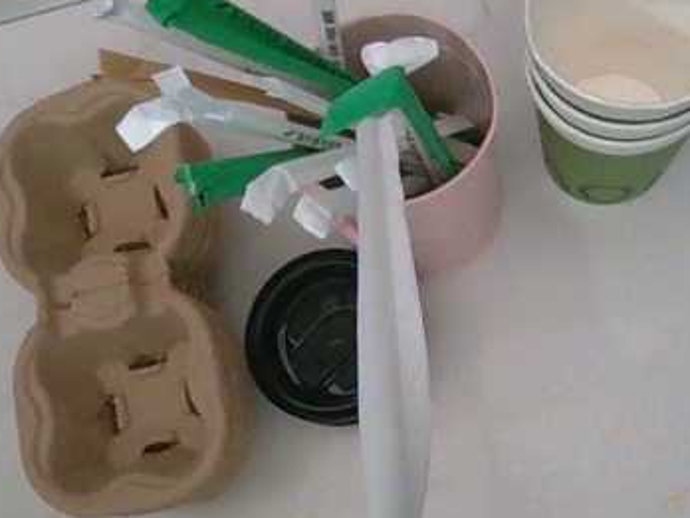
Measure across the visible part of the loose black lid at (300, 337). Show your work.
Physical size ≈ 8.3 cm
Endpoints: (300, 257), (300, 417)
Size in pixels = 417 - 257 = 160 px
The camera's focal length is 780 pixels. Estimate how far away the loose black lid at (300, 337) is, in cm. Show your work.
Distance = focal length * physical size / size in pixels = 780 * 8.3 / 160 = 40.5 cm
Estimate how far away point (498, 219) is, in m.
0.43
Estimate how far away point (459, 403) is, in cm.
42.0
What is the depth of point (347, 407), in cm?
39.0
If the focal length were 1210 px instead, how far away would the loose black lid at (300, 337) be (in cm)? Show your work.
Distance = focal length * physical size / size in pixels = 1210 * 8.3 / 160 = 62.8 cm
